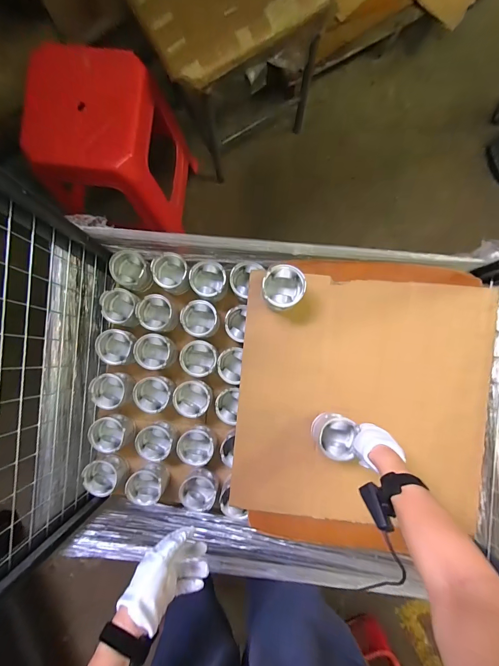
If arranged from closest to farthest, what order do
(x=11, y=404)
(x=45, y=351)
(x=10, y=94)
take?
(x=11, y=404) < (x=45, y=351) < (x=10, y=94)

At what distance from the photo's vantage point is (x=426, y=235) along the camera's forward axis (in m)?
1.187

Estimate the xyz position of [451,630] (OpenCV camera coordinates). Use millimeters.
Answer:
(189, 281, 291)

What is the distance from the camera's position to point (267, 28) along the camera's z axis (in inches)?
29.14

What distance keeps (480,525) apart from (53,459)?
0.999 m

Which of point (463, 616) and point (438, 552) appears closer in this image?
point (463, 616)

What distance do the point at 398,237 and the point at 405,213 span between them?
0.278 ft

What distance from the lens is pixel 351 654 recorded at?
477 millimetres

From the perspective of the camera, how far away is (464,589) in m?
0.318

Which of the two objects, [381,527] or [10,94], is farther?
[10,94]

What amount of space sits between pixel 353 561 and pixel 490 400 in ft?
1.598

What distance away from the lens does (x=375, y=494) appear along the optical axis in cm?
49.7

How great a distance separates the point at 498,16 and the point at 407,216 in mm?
768

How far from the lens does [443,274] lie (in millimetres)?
762

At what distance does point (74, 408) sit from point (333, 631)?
69.4 cm

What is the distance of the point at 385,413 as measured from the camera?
0.772 meters

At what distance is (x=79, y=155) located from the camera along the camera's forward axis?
27.60 inches

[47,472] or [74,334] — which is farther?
[74,334]

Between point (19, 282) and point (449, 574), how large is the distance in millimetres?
749

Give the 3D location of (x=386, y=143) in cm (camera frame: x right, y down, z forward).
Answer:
(47.4, -65.8, 121.1)

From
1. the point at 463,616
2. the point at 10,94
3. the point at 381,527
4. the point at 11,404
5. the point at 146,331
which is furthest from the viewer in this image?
the point at 10,94

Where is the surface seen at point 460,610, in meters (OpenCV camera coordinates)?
(0.203, 0.271, 0.302)

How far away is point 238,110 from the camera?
1080 millimetres
